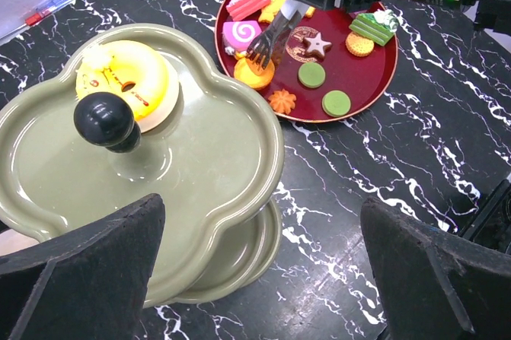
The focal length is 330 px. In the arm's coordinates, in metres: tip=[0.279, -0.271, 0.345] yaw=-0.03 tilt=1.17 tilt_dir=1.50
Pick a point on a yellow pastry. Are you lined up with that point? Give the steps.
Yellow pastry: pixel (242, 70)
Spot straight below the gripper: (249, 218)
Error right in the picture ~ -0.002 m
Error up in the picture ~ 0.253 m
Picture right, in the arm's axes = (cos(yaw), sin(yaw)) = (cos(-0.03), sin(-0.03)) = (1.000, -0.030)
Picture up, in the arm's axes = (-sin(yaw), cos(yaw)) = (0.030, 1.000)
Move = error right * picture right + error up * picture up = -0.002 * (1.000, -0.030) + 0.253 * (0.030, 1.000) = (0.006, 0.253) m
Target = tip + move = (0.279, -0.271) + (0.006, 0.253) = (0.285, -0.018) m
Length of the move = sqrt(0.006**2 + 0.253**2) = 0.253 m
Lined up (within 0.02 m)? 0.253 >= 0.02, so no
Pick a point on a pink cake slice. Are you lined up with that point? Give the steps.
Pink cake slice: pixel (240, 32)
Spot straight below the gripper: (249, 218)
Error right in the picture ~ -0.007 m
Error up in the picture ~ 0.312 m
Picture right, in the arm's axes = (cos(yaw), sin(yaw)) = (cos(-0.03), sin(-0.03)) = (1.000, -0.030)
Picture up, in the arm's axes = (-sin(yaw), cos(yaw)) = (0.030, 1.000)
Move = error right * picture right + error up * picture up = -0.007 * (1.000, -0.030) + 0.312 * (0.030, 1.000) = (0.002, 0.312) m
Target = tip + move = (0.279, -0.271) + (0.002, 0.312) = (0.281, 0.041) m
Length of the move = sqrt(0.002**2 + 0.312**2) = 0.312 m
Lined up (within 0.02 m)? 0.312 >= 0.02, so no
